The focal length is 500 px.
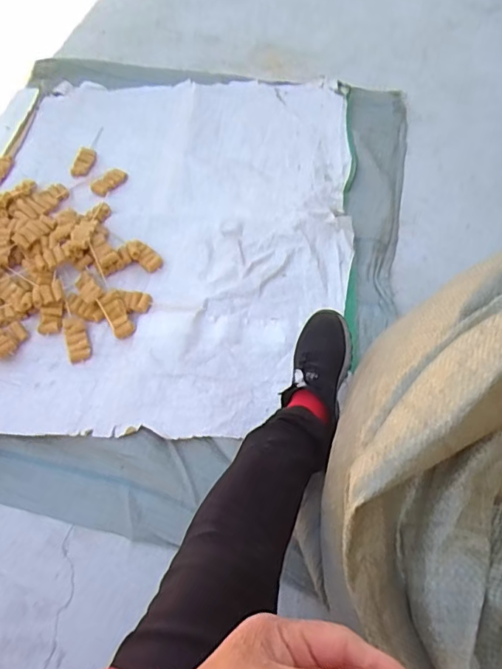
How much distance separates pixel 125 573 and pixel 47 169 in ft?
3.292

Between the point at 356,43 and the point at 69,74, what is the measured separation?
944mm

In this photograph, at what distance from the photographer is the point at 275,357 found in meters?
0.943

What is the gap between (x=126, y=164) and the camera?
1.324m

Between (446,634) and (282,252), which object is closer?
(446,634)

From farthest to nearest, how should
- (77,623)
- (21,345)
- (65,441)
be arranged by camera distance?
(21,345)
(65,441)
(77,623)

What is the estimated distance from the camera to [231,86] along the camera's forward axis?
151.7cm

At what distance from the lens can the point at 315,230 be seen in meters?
1.089

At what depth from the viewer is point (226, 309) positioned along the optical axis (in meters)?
0.989

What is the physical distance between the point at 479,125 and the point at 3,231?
1.270 metres

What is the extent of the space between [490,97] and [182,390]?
1.274 meters

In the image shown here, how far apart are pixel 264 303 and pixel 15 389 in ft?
1.626

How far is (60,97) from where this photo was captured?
151.0 cm

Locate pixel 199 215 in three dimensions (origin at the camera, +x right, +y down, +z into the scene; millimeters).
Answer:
(-119, -274, 1159)

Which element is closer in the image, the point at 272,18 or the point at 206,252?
the point at 206,252

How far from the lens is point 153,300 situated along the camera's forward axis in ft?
3.326

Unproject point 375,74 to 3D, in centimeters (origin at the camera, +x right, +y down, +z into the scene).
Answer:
(37.5, -78.2, 150.9)

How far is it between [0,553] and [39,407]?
237mm

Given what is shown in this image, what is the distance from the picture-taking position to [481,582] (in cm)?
31.7

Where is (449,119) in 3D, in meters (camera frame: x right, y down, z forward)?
(0.556, -0.601, 1.403)

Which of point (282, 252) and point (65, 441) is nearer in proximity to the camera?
point (65, 441)

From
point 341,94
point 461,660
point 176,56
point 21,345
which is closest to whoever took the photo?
point 461,660

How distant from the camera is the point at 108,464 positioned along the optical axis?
0.816m
